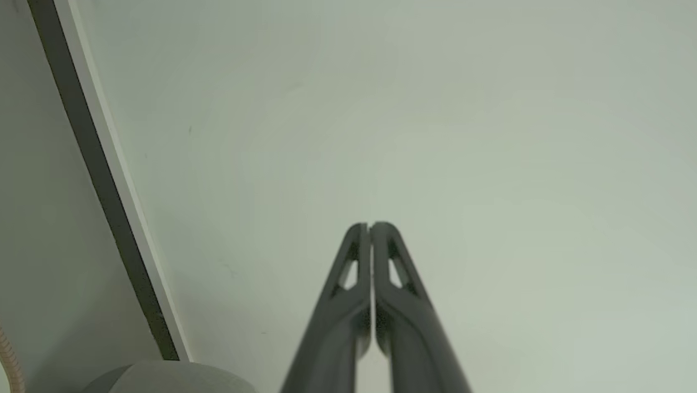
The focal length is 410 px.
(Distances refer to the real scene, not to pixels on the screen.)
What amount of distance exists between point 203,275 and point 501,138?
636 mm

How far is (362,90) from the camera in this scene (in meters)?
0.63

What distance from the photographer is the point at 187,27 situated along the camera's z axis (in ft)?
1.95

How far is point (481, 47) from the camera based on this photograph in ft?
1.91

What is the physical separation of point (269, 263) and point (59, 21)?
1.709 feet

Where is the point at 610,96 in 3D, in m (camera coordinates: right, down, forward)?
(0.404, -0.155, 0.603)

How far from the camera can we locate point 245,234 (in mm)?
785

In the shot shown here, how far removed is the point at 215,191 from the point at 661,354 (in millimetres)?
1027

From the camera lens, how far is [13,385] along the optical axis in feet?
1.33

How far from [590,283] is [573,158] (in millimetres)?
292

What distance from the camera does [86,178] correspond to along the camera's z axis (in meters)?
0.72

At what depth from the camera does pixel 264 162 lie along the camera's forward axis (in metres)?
0.70

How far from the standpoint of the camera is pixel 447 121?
0.64 m

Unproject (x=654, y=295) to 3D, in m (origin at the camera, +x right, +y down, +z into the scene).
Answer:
(0.623, 0.203, 0.787)

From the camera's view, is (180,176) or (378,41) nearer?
(378,41)

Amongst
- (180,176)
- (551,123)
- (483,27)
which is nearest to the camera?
(483,27)

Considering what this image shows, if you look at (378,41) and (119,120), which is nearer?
(378,41)

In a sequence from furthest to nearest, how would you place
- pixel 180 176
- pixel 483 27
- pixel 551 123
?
pixel 180 176 > pixel 551 123 > pixel 483 27

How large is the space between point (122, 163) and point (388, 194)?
468 millimetres

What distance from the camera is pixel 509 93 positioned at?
613mm

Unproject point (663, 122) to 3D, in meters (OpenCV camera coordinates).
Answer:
(0.500, -0.117, 0.615)

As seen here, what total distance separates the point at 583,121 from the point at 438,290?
0.41 meters

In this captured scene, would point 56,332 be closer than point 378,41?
No
